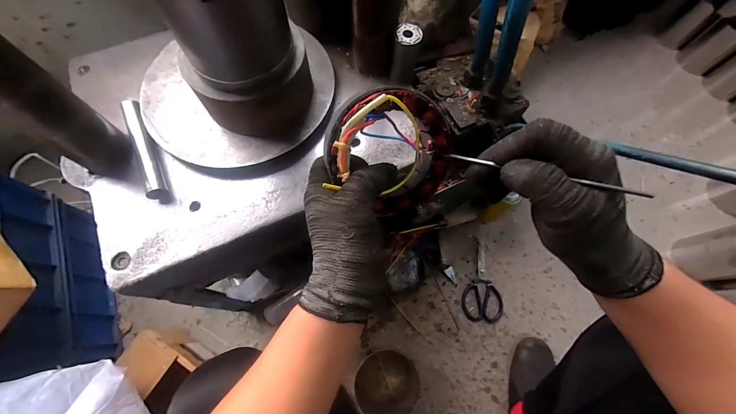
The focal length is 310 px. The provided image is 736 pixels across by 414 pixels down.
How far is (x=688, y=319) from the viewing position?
248 mm

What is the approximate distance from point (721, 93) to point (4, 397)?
1.885m

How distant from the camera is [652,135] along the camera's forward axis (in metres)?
1.132

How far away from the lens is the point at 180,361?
612 millimetres

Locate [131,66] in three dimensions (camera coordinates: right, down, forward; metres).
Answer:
(-0.363, -0.216, 0.478)

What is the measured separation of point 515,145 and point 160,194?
0.407 meters

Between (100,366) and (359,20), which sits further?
(100,366)

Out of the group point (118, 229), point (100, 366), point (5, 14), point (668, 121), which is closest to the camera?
point (118, 229)

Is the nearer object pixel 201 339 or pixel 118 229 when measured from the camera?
pixel 118 229

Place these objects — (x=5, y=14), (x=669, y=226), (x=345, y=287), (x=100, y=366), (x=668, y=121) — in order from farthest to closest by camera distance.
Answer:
(x=668, y=121) > (x=669, y=226) > (x=5, y=14) > (x=100, y=366) > (x=345, y=287)

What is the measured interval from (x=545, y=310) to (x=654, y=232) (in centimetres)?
45.1

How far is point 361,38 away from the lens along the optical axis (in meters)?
0.427

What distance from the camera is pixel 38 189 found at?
679 mm

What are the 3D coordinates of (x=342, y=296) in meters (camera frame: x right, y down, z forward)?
(-0.020, 0.069, 0.240)

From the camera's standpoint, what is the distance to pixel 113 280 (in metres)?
0.363

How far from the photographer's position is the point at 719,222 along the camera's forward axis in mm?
881

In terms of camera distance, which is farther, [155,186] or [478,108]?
[478,108]

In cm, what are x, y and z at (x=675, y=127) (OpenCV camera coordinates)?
(103.9, -27.0, 105.1)

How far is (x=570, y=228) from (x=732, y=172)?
16.3cm

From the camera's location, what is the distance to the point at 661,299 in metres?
0.241

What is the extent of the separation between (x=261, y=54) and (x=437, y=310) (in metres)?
0.671

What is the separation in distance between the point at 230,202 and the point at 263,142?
0.292ft

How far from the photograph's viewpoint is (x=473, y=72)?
550 millimetres
